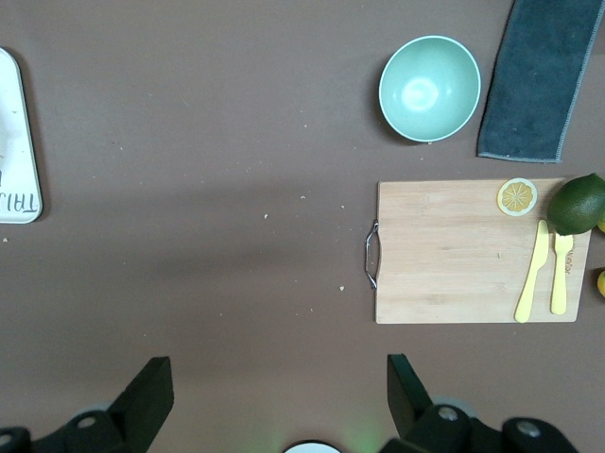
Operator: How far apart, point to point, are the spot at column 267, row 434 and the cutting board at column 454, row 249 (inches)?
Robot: 18.9 in
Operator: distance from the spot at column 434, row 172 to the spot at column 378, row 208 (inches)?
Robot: 4.0 in
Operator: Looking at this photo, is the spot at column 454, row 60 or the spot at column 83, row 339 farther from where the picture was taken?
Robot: the spot at column 83, row 339
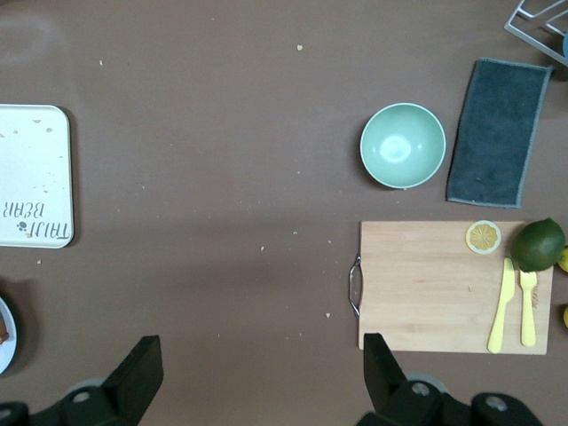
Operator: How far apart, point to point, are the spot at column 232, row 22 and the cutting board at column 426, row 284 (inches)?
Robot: 22.3 in
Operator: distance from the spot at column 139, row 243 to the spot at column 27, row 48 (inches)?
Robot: 16.1 in
